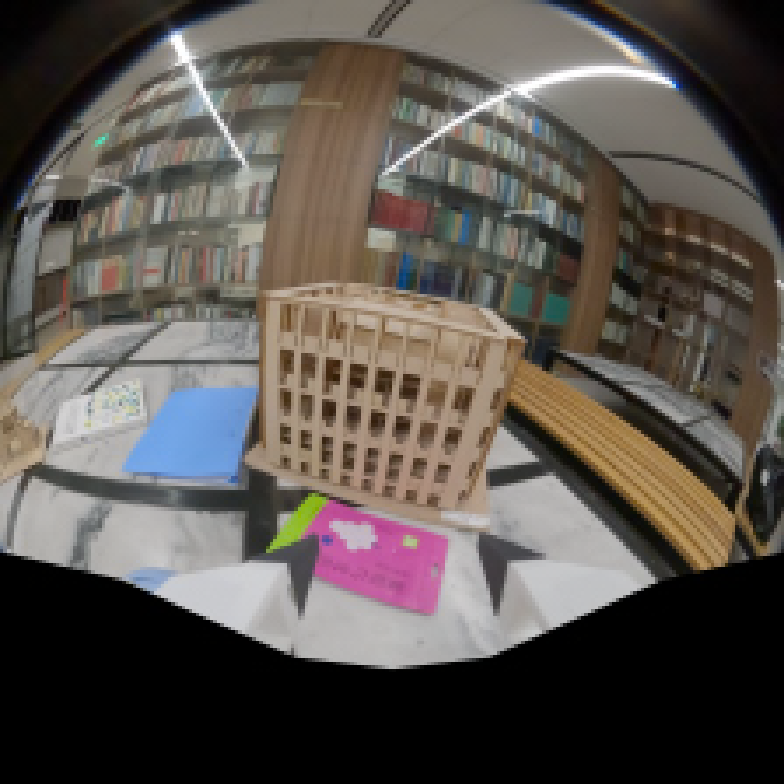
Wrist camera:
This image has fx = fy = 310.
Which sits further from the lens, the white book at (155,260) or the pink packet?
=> The white book
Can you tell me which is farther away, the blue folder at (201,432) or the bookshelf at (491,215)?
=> The bookshelf
